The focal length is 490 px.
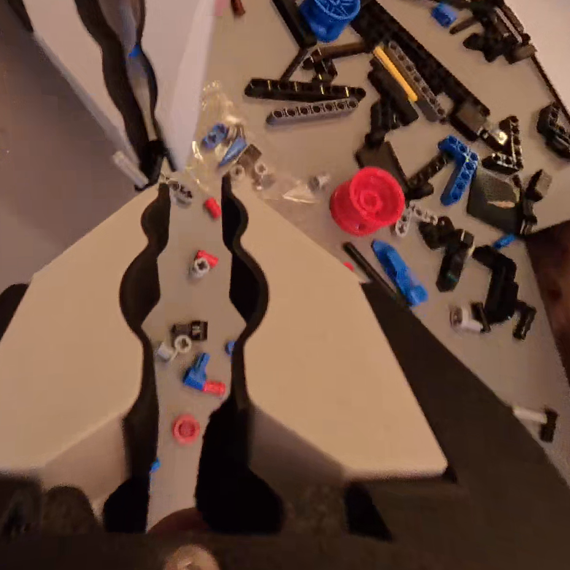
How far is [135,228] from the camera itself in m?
0.104

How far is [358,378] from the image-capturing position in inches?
3.18

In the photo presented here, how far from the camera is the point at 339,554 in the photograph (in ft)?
0.185

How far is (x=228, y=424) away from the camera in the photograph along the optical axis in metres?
0.215

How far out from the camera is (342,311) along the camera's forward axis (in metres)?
0.092

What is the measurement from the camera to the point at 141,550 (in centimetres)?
5.3

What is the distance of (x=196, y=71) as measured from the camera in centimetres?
15.9
